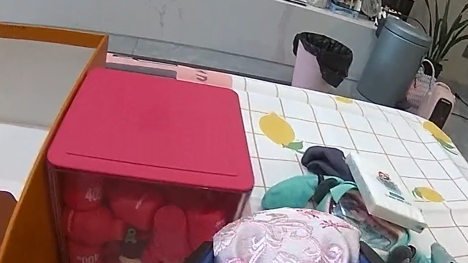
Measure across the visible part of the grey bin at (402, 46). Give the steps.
Real size ~ 22.2 cm
Opposite edges: (370, 54), (415, 73)
Size in the image = sqrt((415 - 370)**2 + (73 - 54)**2) = 49 px
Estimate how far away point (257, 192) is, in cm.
38.3
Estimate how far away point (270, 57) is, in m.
1.730
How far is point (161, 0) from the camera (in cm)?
146.6
